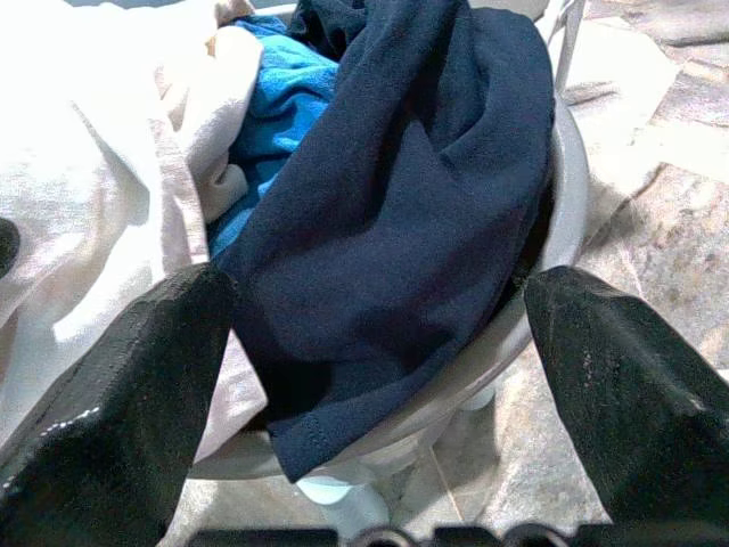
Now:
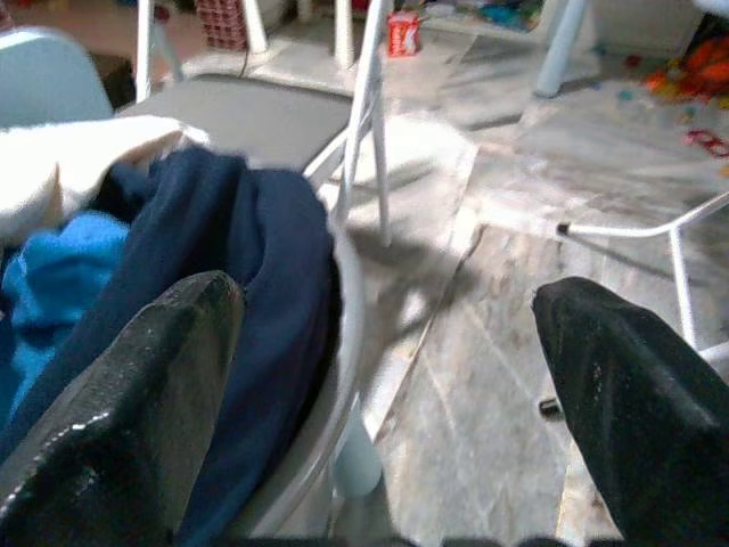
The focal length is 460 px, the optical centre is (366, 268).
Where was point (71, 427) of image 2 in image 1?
on the gripper
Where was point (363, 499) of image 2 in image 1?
[471, 414]
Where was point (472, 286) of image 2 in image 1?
[633, 230]
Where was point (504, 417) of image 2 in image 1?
hidden
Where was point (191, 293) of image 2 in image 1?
on the gripper
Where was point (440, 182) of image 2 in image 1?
[619, 107]
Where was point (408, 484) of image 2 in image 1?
[518, 413]
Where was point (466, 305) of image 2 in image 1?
[621, 249]
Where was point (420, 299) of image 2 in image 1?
hidden
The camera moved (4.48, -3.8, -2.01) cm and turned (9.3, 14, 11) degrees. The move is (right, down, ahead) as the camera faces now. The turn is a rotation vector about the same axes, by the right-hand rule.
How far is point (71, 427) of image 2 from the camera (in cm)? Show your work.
Match in image 1: it moves with the camera, so can't triangulate
Depth by eye ≈ 5.5 cm
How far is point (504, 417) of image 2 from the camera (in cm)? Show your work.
Match in image 1: hidden, so can't triangulate
Depth by eye ≈ 79.3 cm
